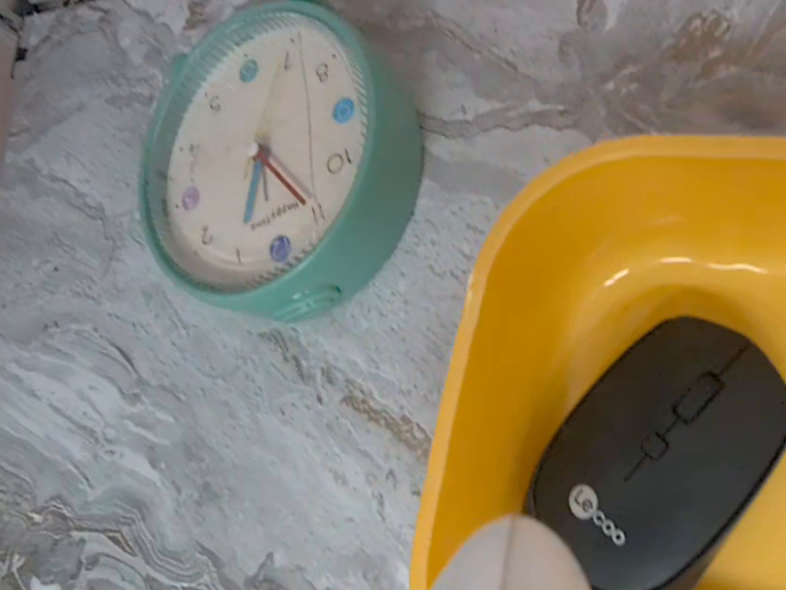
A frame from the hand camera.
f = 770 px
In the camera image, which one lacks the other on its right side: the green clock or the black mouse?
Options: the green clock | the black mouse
the black mouse
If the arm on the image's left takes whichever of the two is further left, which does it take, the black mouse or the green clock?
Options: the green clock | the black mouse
the green clock
